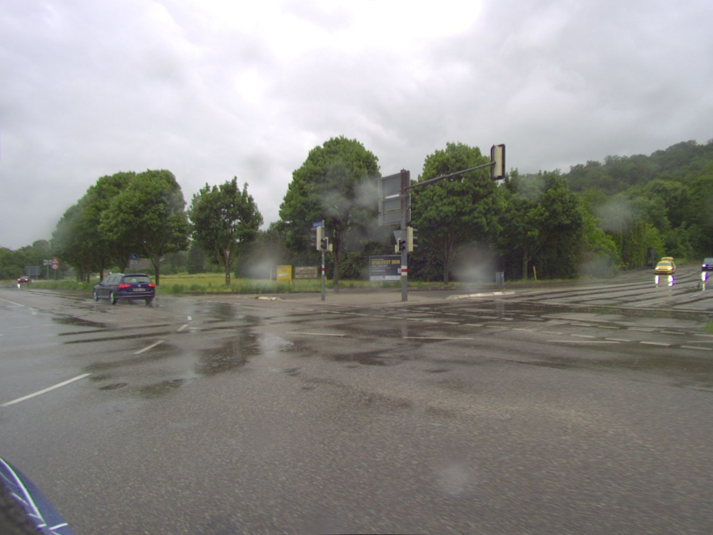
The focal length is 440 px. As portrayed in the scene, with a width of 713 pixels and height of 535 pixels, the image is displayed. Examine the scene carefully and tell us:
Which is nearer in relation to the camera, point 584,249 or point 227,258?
point 227,258

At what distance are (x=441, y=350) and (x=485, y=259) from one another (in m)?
18.6

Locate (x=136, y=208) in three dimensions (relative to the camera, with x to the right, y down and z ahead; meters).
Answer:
(-19.47, -5.09, 40.24)

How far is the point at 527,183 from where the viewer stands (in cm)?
4254

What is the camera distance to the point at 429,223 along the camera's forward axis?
3394cm

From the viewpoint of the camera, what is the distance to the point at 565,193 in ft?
129

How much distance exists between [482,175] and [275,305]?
20688 millimetres

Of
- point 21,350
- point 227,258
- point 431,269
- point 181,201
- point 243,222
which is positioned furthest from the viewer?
point 431,269

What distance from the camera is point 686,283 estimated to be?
1100cm

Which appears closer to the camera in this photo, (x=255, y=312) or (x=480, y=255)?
(x=255, y=312)

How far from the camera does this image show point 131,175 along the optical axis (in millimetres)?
51038

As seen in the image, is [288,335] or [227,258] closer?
[288,335]

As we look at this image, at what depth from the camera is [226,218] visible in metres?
38.1

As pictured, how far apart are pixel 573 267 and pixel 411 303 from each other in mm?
29146

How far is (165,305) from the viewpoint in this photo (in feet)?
70.0

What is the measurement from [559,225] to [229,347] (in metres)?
30.8

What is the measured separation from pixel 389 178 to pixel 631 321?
42.6ft

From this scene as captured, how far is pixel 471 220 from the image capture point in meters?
33.7

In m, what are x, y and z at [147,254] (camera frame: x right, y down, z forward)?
(-22.33, -1.32, 48.70)

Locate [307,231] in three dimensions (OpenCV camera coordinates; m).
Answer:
(-4.13, -3.00, 38.13)

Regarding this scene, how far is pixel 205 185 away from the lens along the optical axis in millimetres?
39525

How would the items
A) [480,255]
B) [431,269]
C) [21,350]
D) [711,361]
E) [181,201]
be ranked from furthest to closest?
[431,269] → [480,255] → [181,201] → [711,361] → [21,350]

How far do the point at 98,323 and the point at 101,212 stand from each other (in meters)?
40.5
